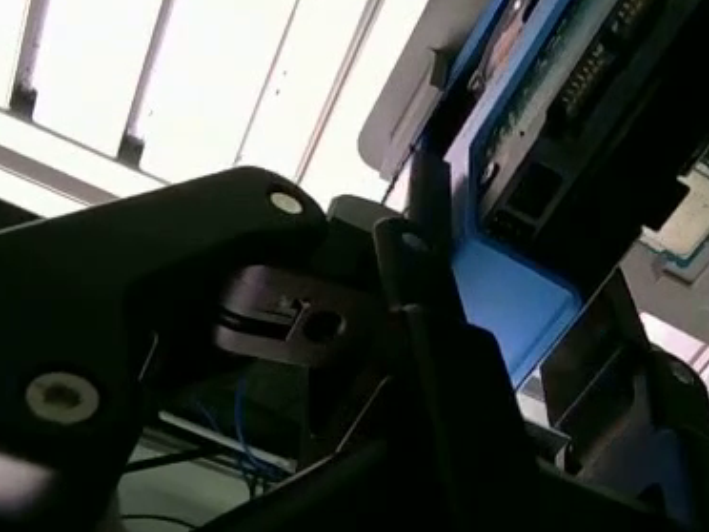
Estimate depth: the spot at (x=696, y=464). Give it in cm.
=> Close to 8.9 cm.
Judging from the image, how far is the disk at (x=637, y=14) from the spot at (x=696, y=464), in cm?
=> That's roughly 6.0 cm.
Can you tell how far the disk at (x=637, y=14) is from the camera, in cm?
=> About 10.0 cm.
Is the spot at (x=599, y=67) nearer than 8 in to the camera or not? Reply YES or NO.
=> YES
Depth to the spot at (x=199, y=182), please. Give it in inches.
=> Approximately 4.2 in.
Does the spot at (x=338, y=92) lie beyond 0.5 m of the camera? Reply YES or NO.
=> NO
